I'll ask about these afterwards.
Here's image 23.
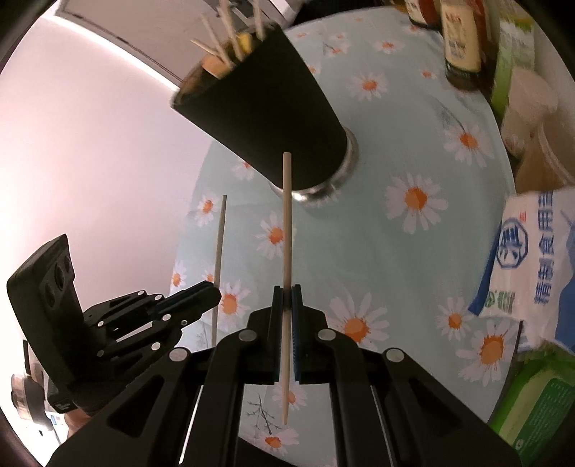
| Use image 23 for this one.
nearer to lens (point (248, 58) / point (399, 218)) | point (248, 58) |
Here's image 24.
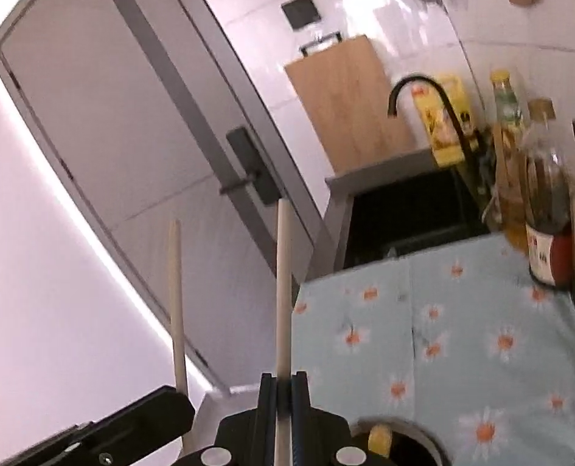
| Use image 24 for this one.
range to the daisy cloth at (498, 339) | 41.1cm |
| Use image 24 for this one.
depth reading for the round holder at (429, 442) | 19.3cm |
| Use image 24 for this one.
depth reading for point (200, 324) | 163.8cm |
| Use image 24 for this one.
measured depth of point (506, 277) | 50.0cm |
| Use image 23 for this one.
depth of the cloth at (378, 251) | 18.8cm |
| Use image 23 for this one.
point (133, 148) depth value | 107.3cm |
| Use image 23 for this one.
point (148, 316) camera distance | 14.8cm |
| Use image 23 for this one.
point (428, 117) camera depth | 18.4cm |
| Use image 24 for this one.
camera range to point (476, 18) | 60.9cm |
